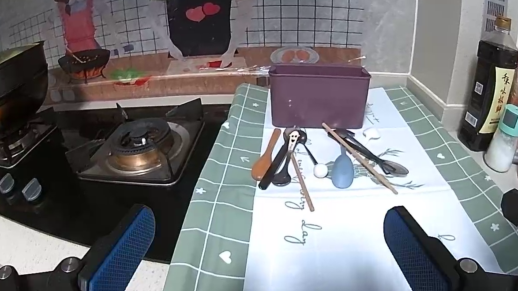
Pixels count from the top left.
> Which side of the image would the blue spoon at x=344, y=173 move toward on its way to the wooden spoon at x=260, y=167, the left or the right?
left
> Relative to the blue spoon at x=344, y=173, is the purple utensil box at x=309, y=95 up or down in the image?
up
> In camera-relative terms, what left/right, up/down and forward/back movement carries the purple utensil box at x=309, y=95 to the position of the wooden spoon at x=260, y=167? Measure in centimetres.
left by 8.8, down by 11.9 and back by 7.7
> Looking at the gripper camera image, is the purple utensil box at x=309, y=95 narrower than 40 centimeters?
Yes
